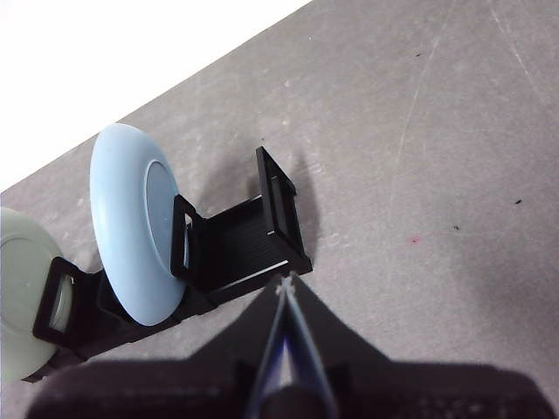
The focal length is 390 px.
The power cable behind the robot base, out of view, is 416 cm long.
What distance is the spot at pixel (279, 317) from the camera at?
0.104 m
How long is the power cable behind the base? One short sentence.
The power cable is 416 cm long.
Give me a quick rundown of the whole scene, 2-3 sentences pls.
A black rack sits on a scuffed grey surface, holding a light blue plate and a pale greenish plate upright, with an empty section at its right end. Dark gripper parts show at the bottom edge, and the top-left corner is bright white.
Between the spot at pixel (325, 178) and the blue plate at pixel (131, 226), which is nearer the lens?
the blue plate at pixel (131, 226)
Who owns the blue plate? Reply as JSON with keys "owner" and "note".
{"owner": null, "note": "can't tell from the photo"}
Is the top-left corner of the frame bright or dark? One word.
Bright
